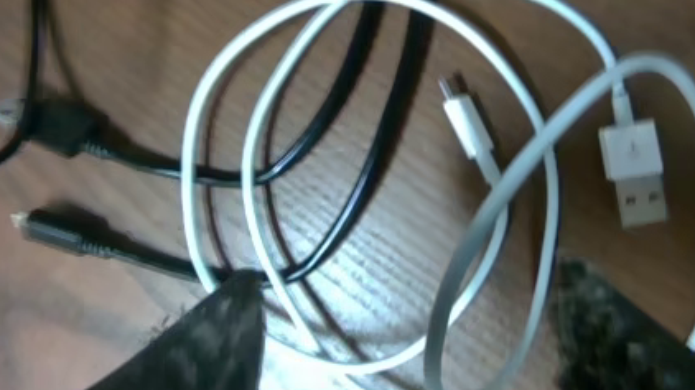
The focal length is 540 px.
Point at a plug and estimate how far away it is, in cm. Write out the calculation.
Position in the image: (633, 158)
Edge pixels: (626, 124), (644, 225)
Apparent span = √((644 - 626)² + (225 - 124)²) = 103 px
Real span ≈ 2.7 cm
Distance from the camera = focal length × real span / apparent span = 540 × 2.7 / 103 = 14.2 cm
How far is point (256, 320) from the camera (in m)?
0.095
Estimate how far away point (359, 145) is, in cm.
16.1
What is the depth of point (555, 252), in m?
0.148
